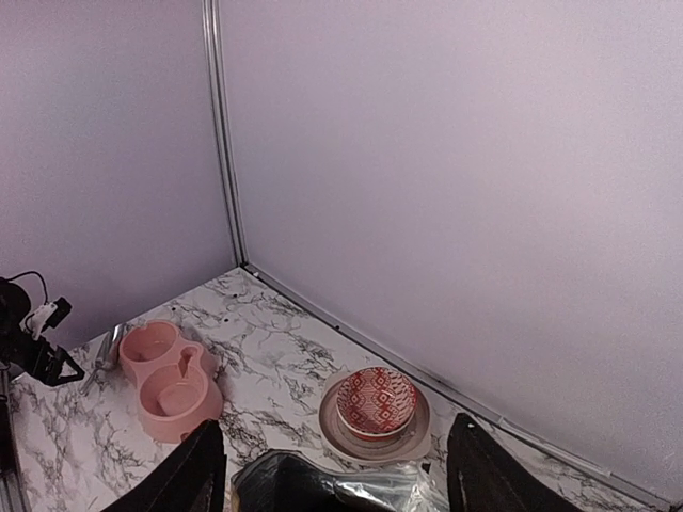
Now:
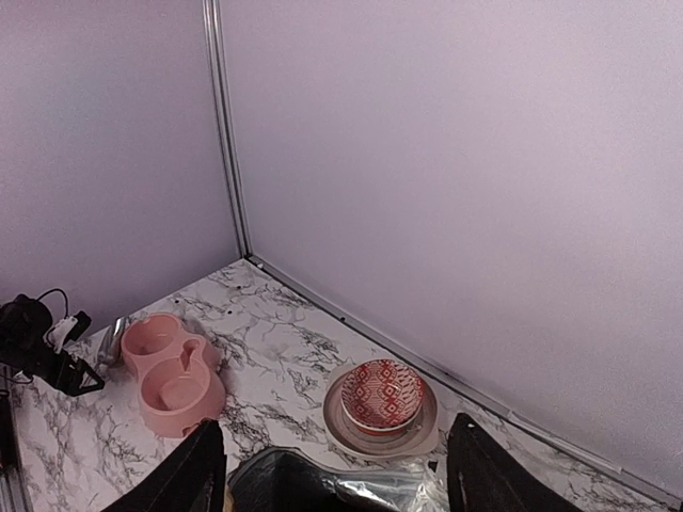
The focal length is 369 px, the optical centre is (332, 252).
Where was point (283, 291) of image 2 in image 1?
[278, 300]
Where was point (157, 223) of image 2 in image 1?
[155, 231]
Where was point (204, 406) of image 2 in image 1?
[202, 413]
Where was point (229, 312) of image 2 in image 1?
[226, 319]
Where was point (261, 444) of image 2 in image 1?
[258, 449]
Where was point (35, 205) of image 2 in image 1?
[35, 211]
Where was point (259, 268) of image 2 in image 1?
[255, 276]
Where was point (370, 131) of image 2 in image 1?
[366, 145]
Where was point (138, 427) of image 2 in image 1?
[136, 432]
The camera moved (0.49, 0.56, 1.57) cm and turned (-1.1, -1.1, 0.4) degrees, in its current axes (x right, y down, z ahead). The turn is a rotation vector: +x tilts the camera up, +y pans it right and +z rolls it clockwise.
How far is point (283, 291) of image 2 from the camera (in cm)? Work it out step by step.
Same point in image 1: (278, 300)
Lens distortion: small
Corrected for the turn = (278, 300) rotated by (1.1, 1.1, -0.4) degrees = (286, 293)
Disparity in x = 286 - 283 = 3 px, too small to triangulate
Estimated depth ≈ 85.7 cm
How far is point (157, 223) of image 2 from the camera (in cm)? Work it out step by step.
Same point in image 1: (155, 231)
Lens distortion: too large to triangulate
Estimated depth ≈ 83.9 cm
